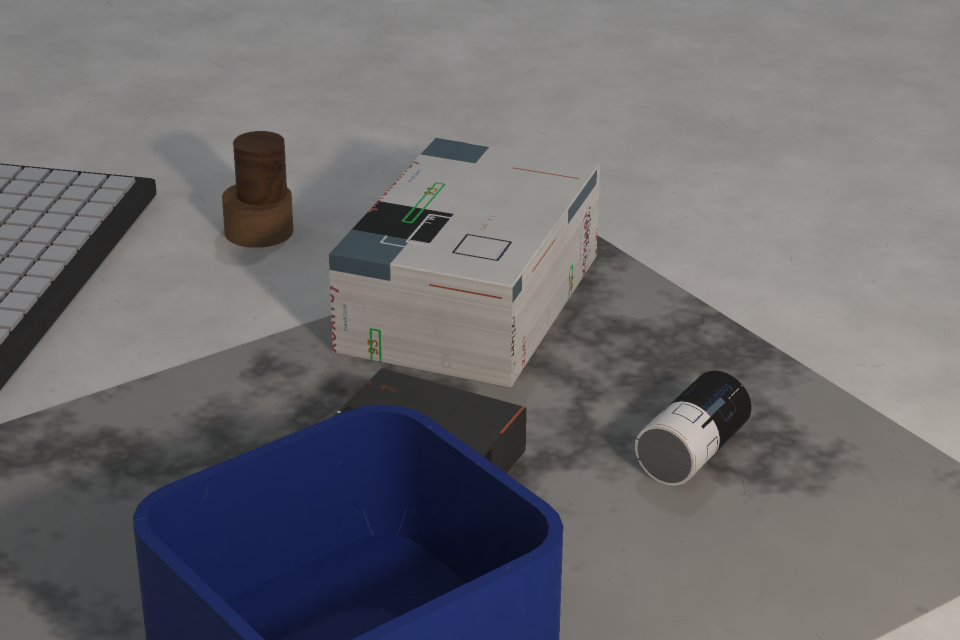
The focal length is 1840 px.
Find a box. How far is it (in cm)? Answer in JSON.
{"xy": [465, 261], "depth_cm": 96.4}
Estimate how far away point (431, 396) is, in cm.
91.6
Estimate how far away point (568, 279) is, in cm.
104.5
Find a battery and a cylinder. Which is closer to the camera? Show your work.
Battery: pixel (693, 428), depth: about 88.7 cm
Cylinder: pixel (260, 167), depth: about 109.1 cm
Comparison: 88.7 < 109.1
Closer to the camera: battery
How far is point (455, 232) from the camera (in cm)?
99.2
